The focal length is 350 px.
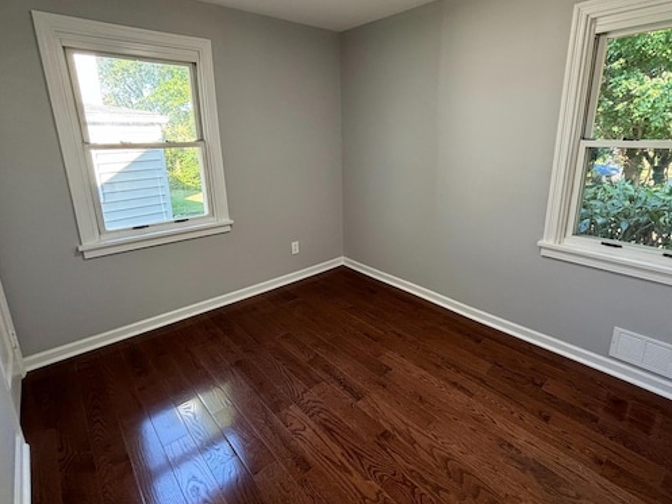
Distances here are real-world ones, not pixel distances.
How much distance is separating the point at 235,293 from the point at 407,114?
2104 millimetres

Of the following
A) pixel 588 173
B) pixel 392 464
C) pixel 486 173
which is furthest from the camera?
pixel 486 173

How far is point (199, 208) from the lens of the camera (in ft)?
9.22

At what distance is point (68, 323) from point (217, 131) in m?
1.62

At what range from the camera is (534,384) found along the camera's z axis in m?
2.03

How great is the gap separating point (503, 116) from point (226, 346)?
2411mm

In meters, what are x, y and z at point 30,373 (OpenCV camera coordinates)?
(-1.84, 0.72, 2.28)

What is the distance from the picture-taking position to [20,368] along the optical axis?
222cm

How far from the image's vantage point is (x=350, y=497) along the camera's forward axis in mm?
1486

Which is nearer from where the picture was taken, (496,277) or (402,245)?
(496,277)

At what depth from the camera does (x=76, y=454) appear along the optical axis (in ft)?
5.67

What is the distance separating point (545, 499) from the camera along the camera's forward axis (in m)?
1.44

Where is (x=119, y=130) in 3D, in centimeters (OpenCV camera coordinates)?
(-141, -81, 230)

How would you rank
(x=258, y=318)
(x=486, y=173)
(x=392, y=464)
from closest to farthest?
(x=392, y=464) < (x=486, y=173) < (x=258, y=318)

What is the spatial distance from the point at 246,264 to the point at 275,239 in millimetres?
336

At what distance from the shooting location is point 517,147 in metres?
2.15

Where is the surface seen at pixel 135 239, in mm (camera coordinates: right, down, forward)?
(-1371, -99, 2485)

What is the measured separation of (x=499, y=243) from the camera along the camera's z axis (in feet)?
7.90

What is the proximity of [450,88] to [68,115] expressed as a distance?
246 cm

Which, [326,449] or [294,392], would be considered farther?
[294,392]

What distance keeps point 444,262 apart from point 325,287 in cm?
114

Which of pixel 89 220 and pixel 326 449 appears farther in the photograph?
pixel 89 220

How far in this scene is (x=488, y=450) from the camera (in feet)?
5.42
